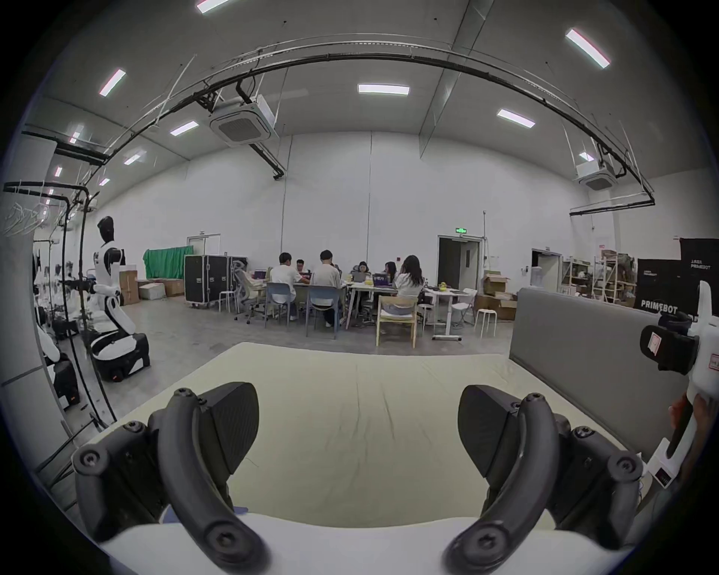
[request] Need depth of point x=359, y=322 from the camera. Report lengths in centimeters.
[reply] 426.5 cm
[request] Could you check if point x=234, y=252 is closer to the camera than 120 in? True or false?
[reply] false
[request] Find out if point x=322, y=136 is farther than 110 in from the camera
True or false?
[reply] true
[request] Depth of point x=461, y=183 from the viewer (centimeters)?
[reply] 576.8 cm
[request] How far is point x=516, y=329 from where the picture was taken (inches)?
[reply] 48.0 in
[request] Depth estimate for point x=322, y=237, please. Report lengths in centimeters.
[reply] 604.6 cm
